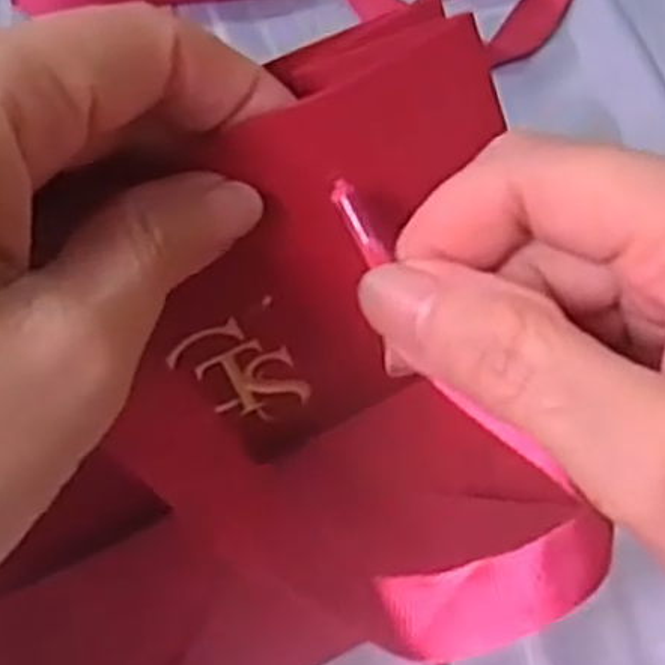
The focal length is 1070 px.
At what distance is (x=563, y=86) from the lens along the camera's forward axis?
378 mm

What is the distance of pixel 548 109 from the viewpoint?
1.227 feet

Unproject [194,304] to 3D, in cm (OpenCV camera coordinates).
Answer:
(-2.6, -0.6, 20.2)

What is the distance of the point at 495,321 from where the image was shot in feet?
0.548

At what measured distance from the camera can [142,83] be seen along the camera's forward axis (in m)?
0.160

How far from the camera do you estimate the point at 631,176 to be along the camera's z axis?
0.172 meters

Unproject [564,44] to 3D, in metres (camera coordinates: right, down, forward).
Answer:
(0.088, -0.109, 0.387)

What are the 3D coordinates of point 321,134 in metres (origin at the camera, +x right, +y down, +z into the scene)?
(-0.002, -0.036, 0.189)

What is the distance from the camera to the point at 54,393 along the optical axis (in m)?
0.140

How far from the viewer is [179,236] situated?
0.570ft

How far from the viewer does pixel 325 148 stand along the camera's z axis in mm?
190

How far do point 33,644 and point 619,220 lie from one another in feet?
0.484

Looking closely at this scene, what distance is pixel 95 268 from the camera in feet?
0.513
